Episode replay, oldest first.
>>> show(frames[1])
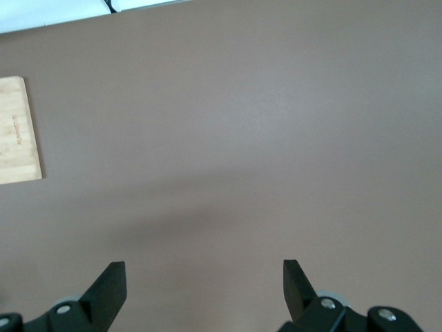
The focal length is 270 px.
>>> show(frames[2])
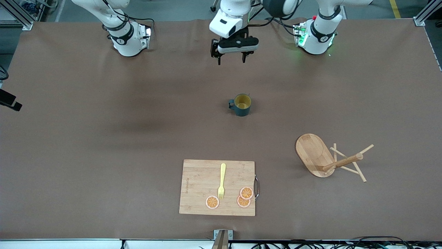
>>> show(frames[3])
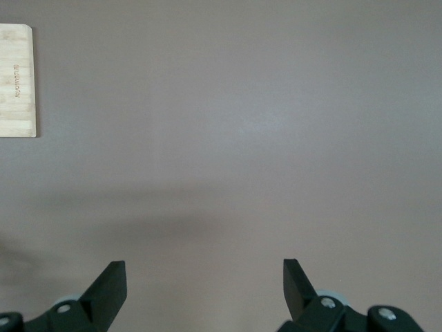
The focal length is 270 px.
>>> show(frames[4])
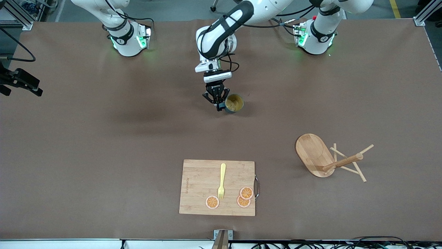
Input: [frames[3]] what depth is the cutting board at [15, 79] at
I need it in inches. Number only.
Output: 22
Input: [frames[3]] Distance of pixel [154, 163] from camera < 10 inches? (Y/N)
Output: N.
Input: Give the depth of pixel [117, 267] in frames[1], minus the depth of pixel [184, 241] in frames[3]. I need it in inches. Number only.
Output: -18
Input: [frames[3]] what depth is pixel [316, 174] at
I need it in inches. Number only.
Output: 24
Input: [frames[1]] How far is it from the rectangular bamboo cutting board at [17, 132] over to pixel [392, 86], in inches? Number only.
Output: 34
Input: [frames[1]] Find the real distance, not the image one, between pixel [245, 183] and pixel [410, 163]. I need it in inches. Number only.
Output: 15
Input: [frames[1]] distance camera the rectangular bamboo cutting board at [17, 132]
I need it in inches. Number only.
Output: 24
